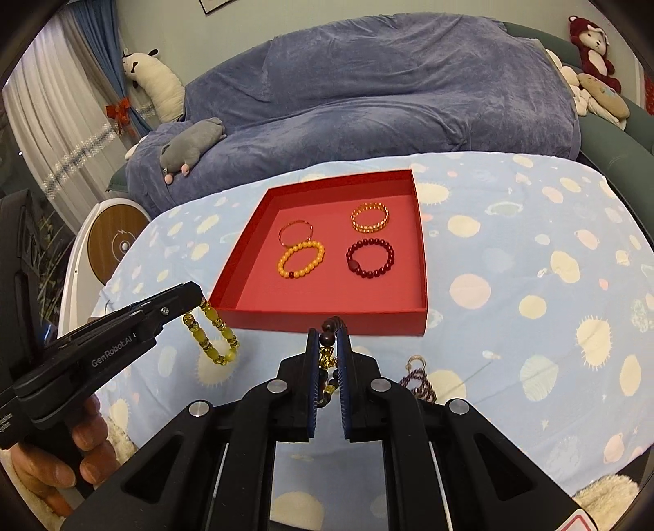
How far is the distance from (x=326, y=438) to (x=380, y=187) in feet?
1.139

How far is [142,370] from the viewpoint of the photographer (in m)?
0.299

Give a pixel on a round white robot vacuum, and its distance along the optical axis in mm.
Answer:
(116, 241), 919 mm

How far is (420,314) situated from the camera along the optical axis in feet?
0.660

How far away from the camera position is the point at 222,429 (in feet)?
0.196

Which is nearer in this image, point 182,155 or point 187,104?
point 182,155

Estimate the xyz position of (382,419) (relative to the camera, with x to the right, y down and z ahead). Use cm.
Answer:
(1.6, 4.2, 6.4)

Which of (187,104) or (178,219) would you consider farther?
(187,104)

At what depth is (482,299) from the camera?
0.775ft

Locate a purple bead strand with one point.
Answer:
(417, 380)

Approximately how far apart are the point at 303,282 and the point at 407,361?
16.2 cm

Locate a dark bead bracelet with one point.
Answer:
(329, 327)

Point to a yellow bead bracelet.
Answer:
(212, 331)

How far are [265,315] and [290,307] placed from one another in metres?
0.054

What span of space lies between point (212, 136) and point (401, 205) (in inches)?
49.02

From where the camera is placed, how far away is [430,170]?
1.346 ft

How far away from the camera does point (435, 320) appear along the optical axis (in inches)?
9.45

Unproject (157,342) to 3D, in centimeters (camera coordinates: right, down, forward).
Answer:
(-27.2, 10.7, 32.7)

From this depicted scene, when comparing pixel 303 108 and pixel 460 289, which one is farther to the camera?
pixel 303 108

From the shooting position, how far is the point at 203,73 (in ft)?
3.755

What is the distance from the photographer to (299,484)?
0.170m
